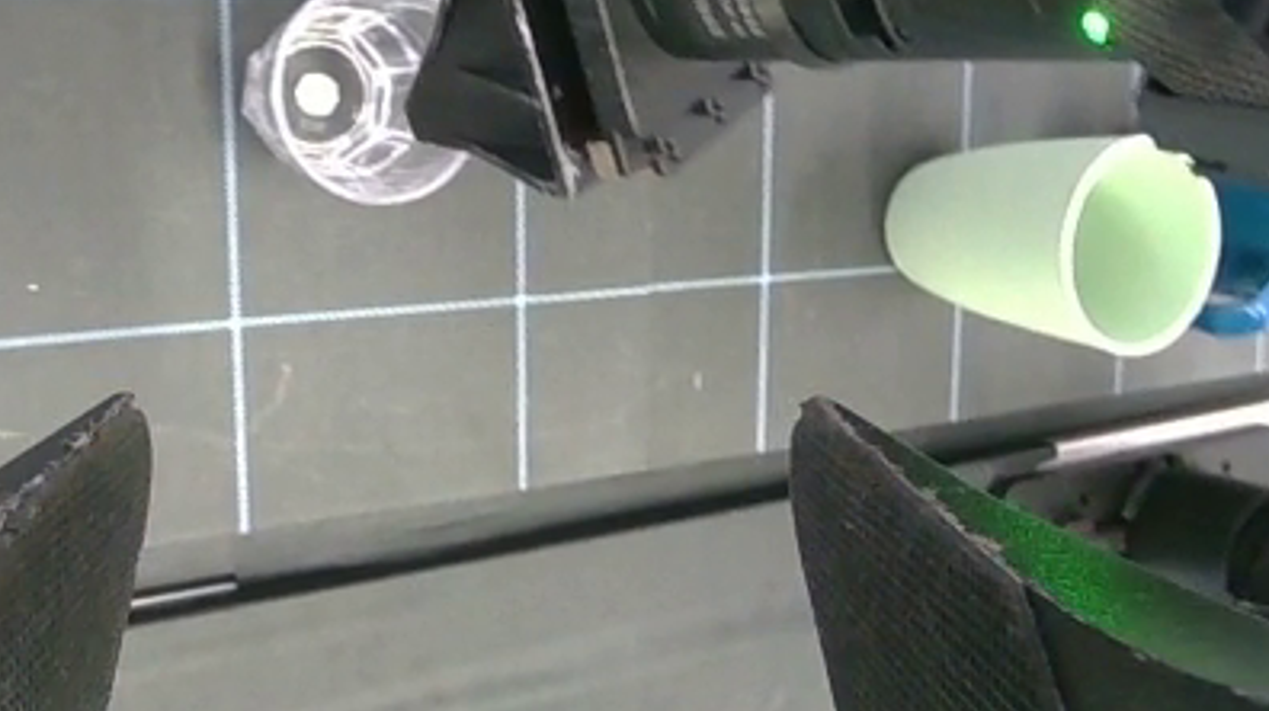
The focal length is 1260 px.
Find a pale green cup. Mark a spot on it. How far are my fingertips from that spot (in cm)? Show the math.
Where the fingertips would meet: at (468, 430), depth ≈ 14.9 cm
Pale green cup: at (1062, 248), depth ≈ 42.6 cm
Ahead = object depth − fingertip depth = 42.6 − 14.9 = 27.7 cm
Right of the fingertips ≈ 19.6 cm
Down from the fingertips ≈ -2.8 cm
Distance = √(ahead² + right² + down²) = √(27.7² + 19.6² + (-2.8)²) = 34.0 cm
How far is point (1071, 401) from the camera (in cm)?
58.6
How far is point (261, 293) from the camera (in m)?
0.418
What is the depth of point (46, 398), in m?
0.393
